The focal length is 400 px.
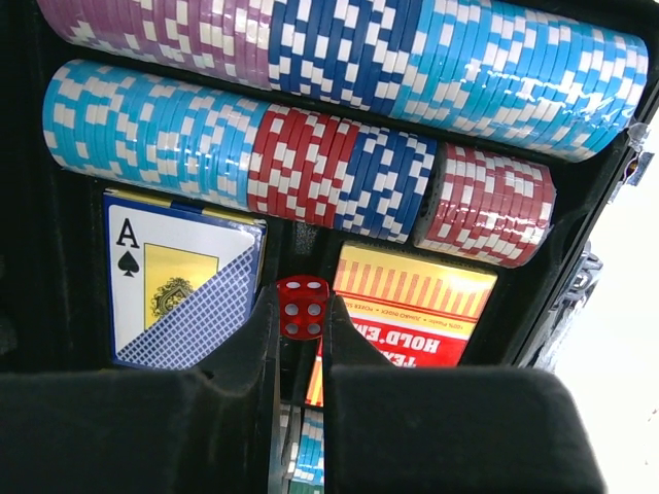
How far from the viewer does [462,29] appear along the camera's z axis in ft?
0.36

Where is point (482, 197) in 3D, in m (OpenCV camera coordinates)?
(0.049, -0.018, 0.132)

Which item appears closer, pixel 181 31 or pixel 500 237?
pixel 181 31

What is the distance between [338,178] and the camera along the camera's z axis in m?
0.13

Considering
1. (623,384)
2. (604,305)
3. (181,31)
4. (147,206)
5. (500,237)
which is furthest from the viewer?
(623,384)

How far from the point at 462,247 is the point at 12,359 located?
19.6cm

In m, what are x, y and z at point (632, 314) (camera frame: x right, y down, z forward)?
(0.152, 0.032, 0.202)

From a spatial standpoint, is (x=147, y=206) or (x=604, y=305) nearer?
(x=147, y=206)

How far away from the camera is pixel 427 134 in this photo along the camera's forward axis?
5.68 inches

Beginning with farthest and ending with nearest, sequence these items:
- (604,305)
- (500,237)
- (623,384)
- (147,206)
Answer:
(623,384), (604,305), (147,206), (500,237)

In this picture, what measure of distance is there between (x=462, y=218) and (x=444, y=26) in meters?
0.06

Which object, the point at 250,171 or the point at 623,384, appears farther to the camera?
the point at 623,384

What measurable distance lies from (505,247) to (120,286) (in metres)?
0.16

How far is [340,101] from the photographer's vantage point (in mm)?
129

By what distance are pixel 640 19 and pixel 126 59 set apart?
0.526ft

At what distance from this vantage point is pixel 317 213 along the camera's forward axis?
5.48 inches

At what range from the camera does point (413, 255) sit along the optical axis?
0.17 metres

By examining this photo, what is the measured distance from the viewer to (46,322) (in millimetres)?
168

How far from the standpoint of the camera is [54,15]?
0.380 ft

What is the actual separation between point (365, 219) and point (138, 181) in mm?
80

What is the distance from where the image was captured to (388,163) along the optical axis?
0.428 feet

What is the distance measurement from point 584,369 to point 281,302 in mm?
179

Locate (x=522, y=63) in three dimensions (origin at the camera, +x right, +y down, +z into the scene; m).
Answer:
(0.053, -0.053, 0.112)
